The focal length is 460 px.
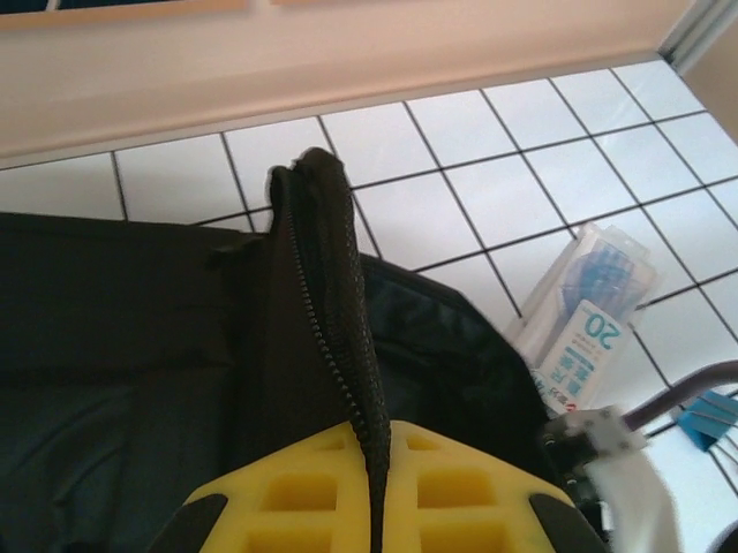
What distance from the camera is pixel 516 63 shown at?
0.563m

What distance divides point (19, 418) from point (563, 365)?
39.8cm

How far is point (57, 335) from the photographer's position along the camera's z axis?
1.024ft

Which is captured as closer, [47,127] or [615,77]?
[47,127]

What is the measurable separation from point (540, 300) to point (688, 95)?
409 mm

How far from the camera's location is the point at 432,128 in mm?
493

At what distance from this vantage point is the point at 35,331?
309 mm

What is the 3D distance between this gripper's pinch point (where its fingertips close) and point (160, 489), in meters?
0.249

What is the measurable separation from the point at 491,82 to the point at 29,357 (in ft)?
1.740

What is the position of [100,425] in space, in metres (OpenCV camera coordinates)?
(-0.174, 0.096, 0.295)

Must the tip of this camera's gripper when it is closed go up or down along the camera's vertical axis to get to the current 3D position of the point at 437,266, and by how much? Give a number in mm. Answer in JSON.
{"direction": "up", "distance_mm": 46}

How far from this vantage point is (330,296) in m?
0.090

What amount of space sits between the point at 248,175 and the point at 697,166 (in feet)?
1.683

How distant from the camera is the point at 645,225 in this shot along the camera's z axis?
0.479 m

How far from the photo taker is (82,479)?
0.279 meters

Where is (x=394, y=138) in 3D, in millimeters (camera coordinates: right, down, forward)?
(29, -147, 478)

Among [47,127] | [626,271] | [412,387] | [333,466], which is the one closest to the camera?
[333,466]

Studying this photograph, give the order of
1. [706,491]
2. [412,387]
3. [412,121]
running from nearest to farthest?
[412,387]
[706,491]
[412,121]

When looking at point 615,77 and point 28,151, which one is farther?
point 615,77

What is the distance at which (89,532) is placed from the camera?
0.872ft

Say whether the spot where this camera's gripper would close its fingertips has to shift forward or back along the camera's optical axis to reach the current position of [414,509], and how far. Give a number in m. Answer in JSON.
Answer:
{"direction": "back", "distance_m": 0.033}

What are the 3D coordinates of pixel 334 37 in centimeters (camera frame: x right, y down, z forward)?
(-3.1, -23.5, 44.0)

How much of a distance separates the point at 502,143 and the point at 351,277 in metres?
0.461

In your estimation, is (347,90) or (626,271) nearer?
(626,271)

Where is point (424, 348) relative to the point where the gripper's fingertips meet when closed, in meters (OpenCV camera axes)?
(0.042, 0.018, 0.247)

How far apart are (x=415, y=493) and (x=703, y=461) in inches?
16.84

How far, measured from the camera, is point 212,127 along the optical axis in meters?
0.450
